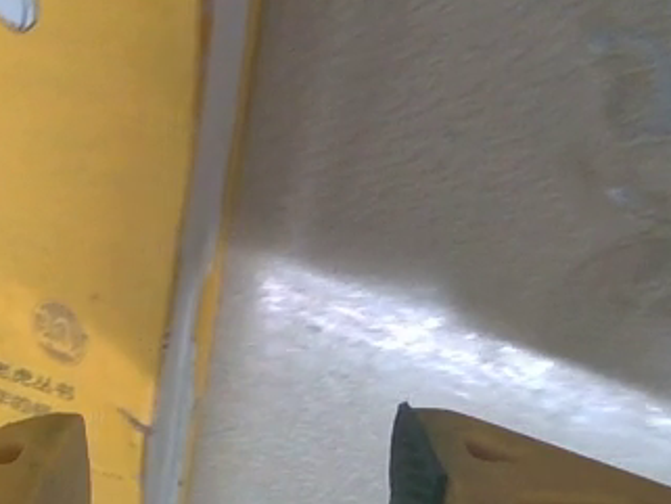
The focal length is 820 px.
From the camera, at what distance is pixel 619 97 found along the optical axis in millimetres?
94

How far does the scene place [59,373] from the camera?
0.118 meters

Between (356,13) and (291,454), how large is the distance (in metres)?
0.066

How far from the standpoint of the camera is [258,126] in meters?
0.108

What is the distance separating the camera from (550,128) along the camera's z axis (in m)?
0.098

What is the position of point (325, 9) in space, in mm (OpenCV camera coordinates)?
(-1, -30, 99)

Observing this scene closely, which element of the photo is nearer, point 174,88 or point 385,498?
point 174,88

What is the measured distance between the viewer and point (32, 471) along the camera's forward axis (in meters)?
0.076

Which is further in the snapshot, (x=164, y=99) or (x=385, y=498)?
(x=385, y=498)

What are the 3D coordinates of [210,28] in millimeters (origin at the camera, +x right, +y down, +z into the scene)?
(-15, -26, 92)

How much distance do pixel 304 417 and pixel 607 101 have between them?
61 mm

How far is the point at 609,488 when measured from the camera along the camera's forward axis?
7.9 cm

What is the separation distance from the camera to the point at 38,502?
7.4 cm

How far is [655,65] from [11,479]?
0.258ft

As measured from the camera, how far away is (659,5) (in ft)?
0.293

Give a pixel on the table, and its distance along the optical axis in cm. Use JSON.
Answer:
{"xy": [580, 76], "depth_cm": 9.4}
